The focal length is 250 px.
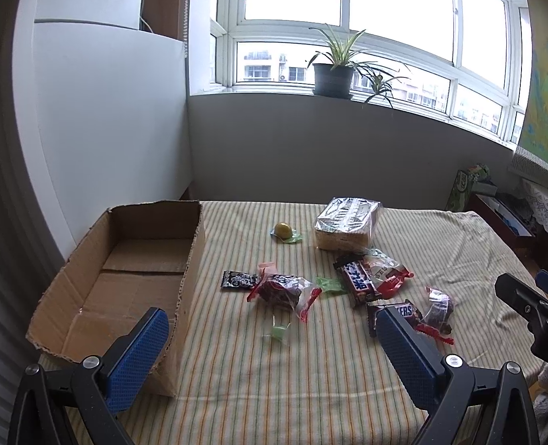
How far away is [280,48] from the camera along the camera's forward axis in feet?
4.147

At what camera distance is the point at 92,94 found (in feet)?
0.933

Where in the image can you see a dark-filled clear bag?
(282, 290)

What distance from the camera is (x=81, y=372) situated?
0.050 meters

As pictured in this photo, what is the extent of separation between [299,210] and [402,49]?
5.081 feet

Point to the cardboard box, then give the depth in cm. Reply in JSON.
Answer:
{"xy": [125, 276], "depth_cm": 29.1}

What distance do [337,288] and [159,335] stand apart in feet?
0.800

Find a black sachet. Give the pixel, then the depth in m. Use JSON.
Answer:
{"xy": [238, 281], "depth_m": 0.295}

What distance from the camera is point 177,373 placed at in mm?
181

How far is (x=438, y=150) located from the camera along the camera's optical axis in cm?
81.2

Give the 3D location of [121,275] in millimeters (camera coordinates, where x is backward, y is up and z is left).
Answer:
(-292, -70, 214)

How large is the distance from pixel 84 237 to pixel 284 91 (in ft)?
2.386

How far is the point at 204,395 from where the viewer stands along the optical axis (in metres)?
0.175

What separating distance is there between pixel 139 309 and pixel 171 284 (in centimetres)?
5.4

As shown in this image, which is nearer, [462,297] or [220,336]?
[220,336]

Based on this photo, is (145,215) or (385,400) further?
(145,215)

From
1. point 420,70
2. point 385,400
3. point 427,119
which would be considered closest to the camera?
point 385,400

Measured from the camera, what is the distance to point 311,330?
0.244 meters

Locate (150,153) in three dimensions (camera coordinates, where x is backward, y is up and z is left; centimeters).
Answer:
(-53.6, 17.2, 30.0)

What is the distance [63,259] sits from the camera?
24.8 cm
